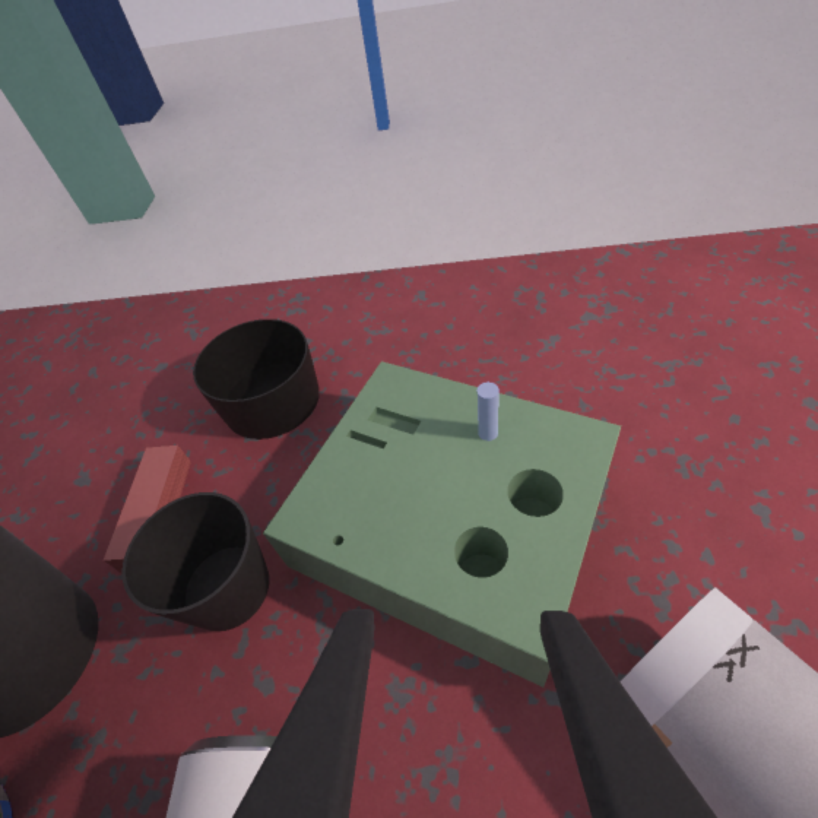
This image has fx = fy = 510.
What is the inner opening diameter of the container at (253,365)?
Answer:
~0.070m
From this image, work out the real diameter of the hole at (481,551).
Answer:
~0.023m
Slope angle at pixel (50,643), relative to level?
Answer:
~86 deg
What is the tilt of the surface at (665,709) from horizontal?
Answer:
~50 deg
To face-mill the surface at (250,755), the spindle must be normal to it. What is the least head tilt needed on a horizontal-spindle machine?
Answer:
~72 deg
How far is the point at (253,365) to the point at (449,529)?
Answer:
~0.204m
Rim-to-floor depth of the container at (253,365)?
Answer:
~0.039m
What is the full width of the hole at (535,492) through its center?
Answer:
~0.025m
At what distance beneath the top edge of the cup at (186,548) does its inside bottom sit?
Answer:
~0.044m
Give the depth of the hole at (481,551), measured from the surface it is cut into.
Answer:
~0.029m
